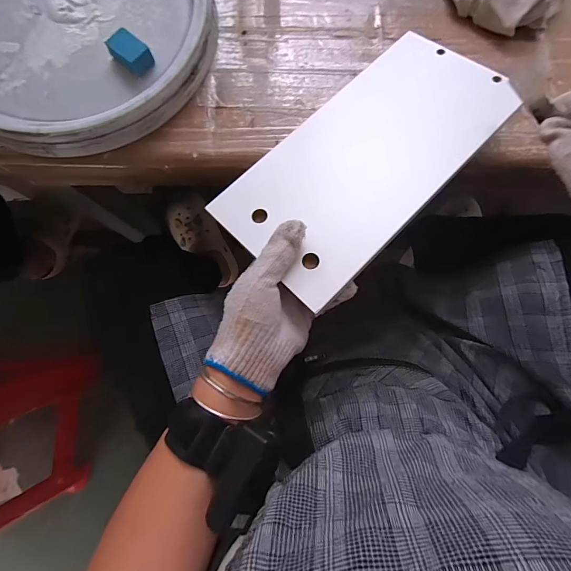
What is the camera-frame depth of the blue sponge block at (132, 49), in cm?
34.1
